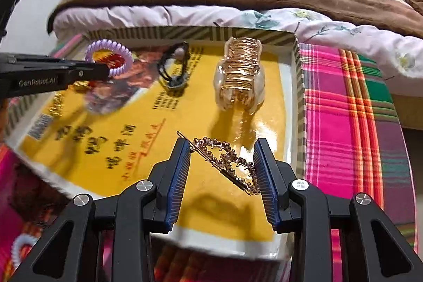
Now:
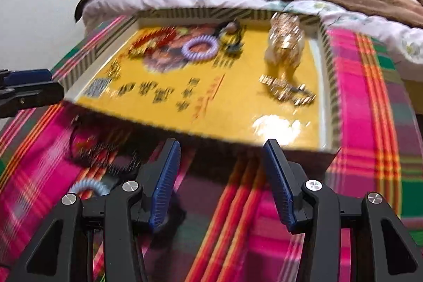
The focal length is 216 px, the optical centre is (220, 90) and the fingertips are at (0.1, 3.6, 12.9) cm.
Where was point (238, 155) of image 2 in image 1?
[166, 242]
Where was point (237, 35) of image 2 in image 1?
[183, 66]
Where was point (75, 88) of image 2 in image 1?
[21, 125]
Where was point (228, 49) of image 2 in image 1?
[170, 85]
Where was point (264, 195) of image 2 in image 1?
out of view
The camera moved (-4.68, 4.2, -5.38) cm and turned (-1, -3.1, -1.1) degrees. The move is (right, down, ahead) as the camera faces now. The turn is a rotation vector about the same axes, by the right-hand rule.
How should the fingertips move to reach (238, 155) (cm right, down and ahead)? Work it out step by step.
Match in image 1: (166, 242)
Lens distortion: too large to triangulate
Depth ≈ 16.9 cm
Right of the camera ≈ 1.5 cm
Down from the camera ≈ 5.3 cm
From the fingertips = (right, down, depth) − fingertips = (1.5, 5.3, 16.9) − (0.1, 3.6, 12.9) = (1.4, 1.7, 4.0) cm
Would closing now pinch that exact spot? no
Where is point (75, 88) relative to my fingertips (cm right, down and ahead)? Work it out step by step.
Match in image 1: (21, 125)
Lens distortion: too large to triangulate
Depth ≈ 25.8 cm
Right of the camera ≈ -20.7 cm
Down from the camera ≈ -0.3 cm
From the fingertips = (right, down, depth) − fingertips = (-20.7, -0.3, 25.8) − (0.1, 3.6, 12.9) = (-20.8, -3.9, 12.9) cm
Would closing now pinch that exact spot? no
